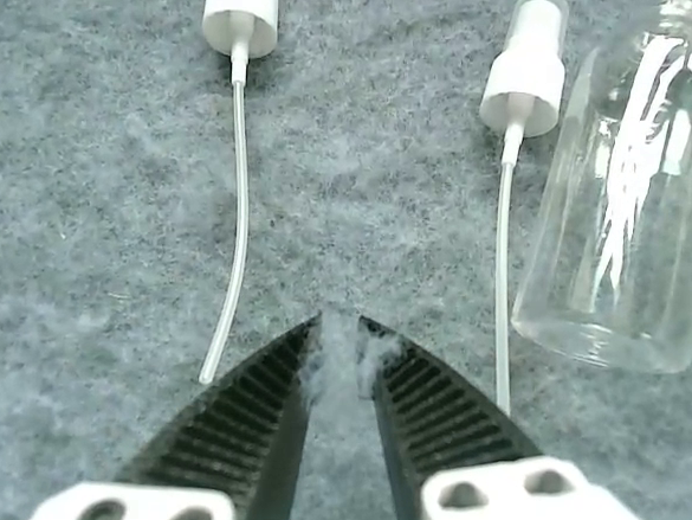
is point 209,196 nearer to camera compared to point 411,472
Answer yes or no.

No

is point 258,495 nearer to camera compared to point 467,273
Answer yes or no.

Yes

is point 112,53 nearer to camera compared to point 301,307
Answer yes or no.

No

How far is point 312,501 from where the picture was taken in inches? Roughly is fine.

Along the camera's viewing axis, point 312,501 is 6 in out.

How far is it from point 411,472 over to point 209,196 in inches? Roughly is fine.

The distance of point 411,472 from point 209,196 is about 4 in.

